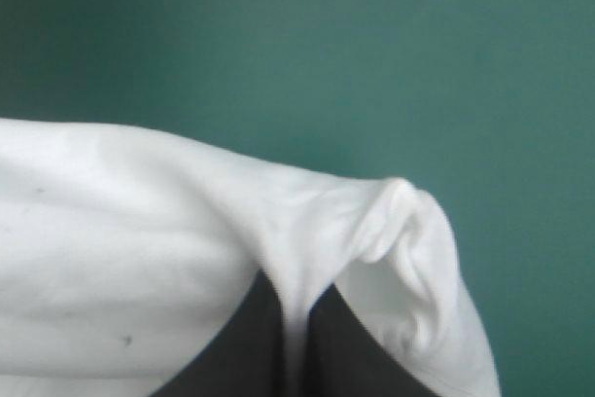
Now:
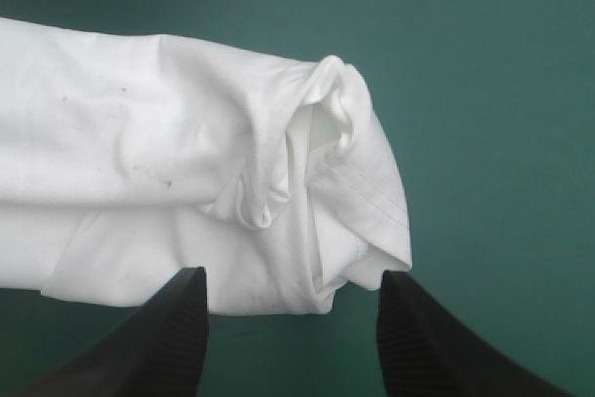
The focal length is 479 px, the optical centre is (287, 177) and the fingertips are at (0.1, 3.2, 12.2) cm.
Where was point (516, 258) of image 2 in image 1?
out of view
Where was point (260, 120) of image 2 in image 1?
[285, 283]
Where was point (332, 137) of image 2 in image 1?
[388, 305]
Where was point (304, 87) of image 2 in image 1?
[359, 233]
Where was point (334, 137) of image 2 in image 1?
[396, 310]
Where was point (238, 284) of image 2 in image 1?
out of view
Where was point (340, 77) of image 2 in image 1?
[414, 217]
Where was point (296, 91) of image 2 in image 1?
[345, 240]
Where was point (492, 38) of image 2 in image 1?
out of view
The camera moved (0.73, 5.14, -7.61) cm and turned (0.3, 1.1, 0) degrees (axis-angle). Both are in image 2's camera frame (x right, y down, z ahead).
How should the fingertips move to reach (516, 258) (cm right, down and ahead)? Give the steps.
Same point in image 1: out of view, so can't triangulate
Estimated depth ≈ 26.0 cm
Right of the camera = (x − centre x) × depth ÷ focal length = (516 − 287) × 26.0 ÷ 479 = 12.4 cm
Down from the camera = (y − centre y) × depth ÷ focal length = (258 − 177) × 26.0 ÷ 479 = 4.4 cm
From the fingertips = (right, down, depth) − fingertips = (12.4, 4.4, 26.0) − (0.1, 3.2, 12.2) = (12.3, 1.2, 13.8) cm
Between the fingers? no
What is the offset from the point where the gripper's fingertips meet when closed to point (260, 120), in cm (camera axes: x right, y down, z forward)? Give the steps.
Same point in image 1: (285, 283)
Lens distortion: small
Corrected for the turn = (285, 283) rotated by (-0.3, -1.1, 0) degrees = (276, 286)
Disparity in y = 286 − 120 = 166 px
Pixels from centre = 286 − 177 = 109 px
Depth = (focal length × move down − pixels from centre × move ahead) ÷ disparity = (479 × 5.14 − 109 × (-7.61)) ÷ 166 = (2462.06 − (-829.49)) ÷ 166 = 3291.55 ÷ 166 = 19.8 cm
Right of the camera = (x − centre x) × depth ÷ focal length = (260 − 287) × 19.8 ÷ 479 = -1.1 cm
Down from the camera = (y − centre y) × depth ÷ focal length = (120 − 177) × 19.8 ÷ 479 = -2.4 cm
From the fingertips = (right, down, depth) − fingertips = (-1.1, -2.4, 19.8) − (0.1, 3.2, 12.2) = (-1.2, -5.6, 7.6) cm
Between the fingers? no
